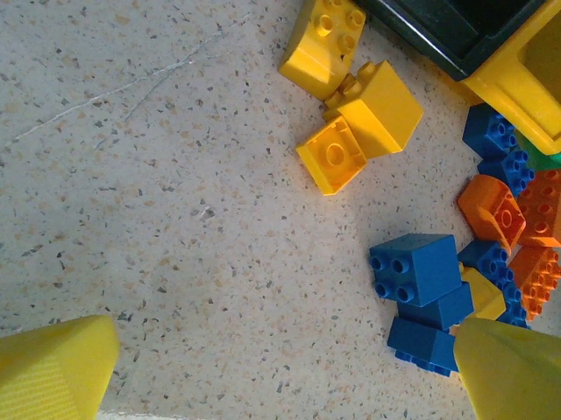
(1) Swinging the camera right or left would put the blue lego at (425, 346) closer to the centre of view. Which is it?
Solution: right
(2) Would the centre of the photo get closer to the small yellow lego at (382, 114) if the small yellow lego at (382, 114) were nudged slightly leftward?
Solution: yes
(3) Suppose the small yellow lego at (382, 114) moved straight down the image without any sideways drift. Would it end up in the right half of the frame?
Solution: yes
